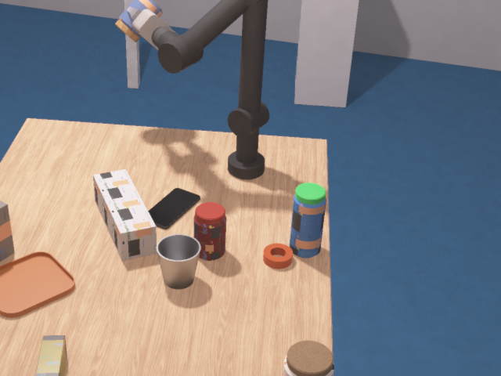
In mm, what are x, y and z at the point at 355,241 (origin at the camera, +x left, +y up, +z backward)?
(-408, -208, -3181)

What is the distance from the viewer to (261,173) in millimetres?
1919

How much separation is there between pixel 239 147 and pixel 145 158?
0.792 feet

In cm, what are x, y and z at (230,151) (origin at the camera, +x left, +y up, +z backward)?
(4.9, 8.9, -201.5)

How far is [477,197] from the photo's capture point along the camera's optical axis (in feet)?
11.40

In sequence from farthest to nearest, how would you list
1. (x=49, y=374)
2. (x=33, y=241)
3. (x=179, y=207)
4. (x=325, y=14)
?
(x=325, y=14), (x=179, y=207), (x=33, y=241), (x=49, y=374)

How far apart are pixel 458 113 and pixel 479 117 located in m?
0.10

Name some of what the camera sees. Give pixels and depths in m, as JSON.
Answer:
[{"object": "box", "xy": [124, 215], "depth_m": 1.656}]

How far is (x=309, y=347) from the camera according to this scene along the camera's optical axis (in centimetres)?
133.5

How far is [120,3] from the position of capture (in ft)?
15.90

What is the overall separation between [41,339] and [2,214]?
0.28 metres

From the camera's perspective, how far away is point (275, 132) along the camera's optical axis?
3.86 meters

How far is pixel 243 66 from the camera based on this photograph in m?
1.77

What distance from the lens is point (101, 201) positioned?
5.700 feet

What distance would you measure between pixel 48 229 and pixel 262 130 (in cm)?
223.1

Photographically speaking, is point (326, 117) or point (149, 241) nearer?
point (149, 241)

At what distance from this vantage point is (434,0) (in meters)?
4.42
